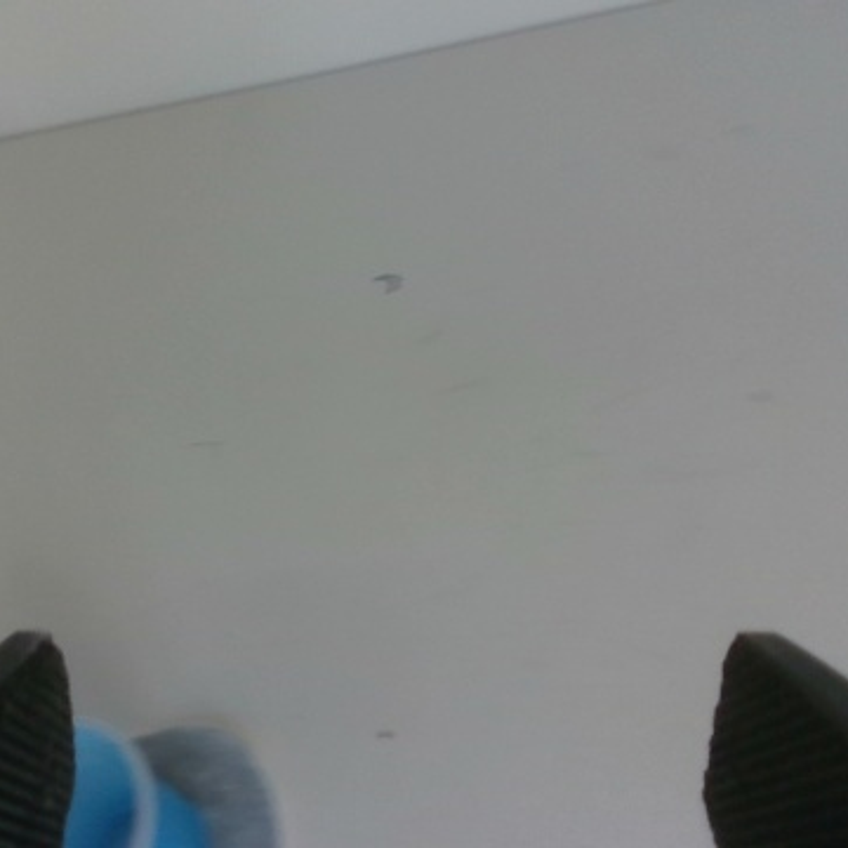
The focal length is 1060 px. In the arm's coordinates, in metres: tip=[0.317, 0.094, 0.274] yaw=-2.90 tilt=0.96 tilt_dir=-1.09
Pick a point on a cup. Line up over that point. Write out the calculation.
Cup: at (104, 790)
Spot straight below the gripper: below the image
Gap right in the image ≈ -0.158 m
Gap up in the image ≈ 0.053 m
Image right, in the arm's axes = (cos(yaw), sin(yaw)) = (cos(-2.90), sin(-2.90)) = (-0.971, -0.239)
Image up, in the arm's axes = (-sin(yaw), cos(yaw)) = (0.239, -0.971)
Move = gap right · image right + gap up · image up = -0.158 · (-0.971, -0.239) + 0.053 · (0.239, -0.971) = (0.166, -0.014) m
Target = tip + move = (0.317, 0.094) + (0.166, -0.014) = (0.483, 0.080) m
Length of the move = √(0.166² + (-0.014)²) = 0.167 m
Lined up before the move (within 0.02 m)? 0.167 ≥ 0.02, so no
